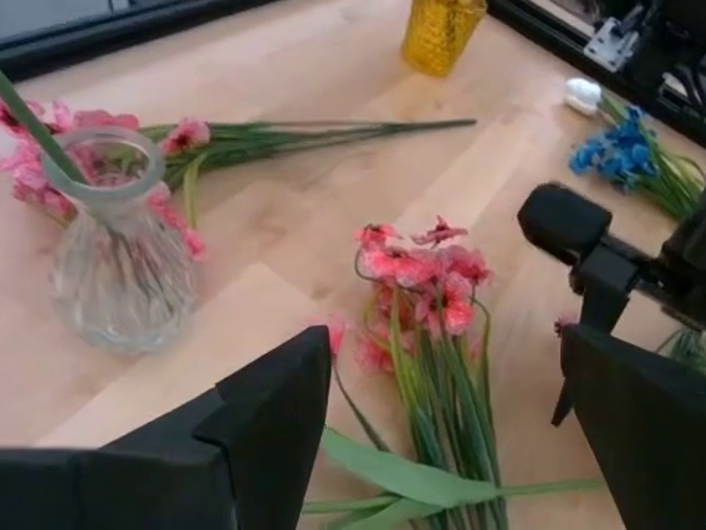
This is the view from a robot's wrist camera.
**Question:** How far away from the viewer does the surface at (536,420) sit? Roughly is fine.
**Answer:** 279 millimeters.

**Question:** What's farther from the viewpoint: the surface at (124,41) or the surface at (24,167)?
**Answer:** The surface at (124,41).

**Question:** What's the depth to the surface at (322,75)? Roughly is fine.
**Answer:** 441 millimeters.

**Question:** camera to the surface at (243,109) distance pls
Roughly is fine.
**Answer:** 384 millimeters.

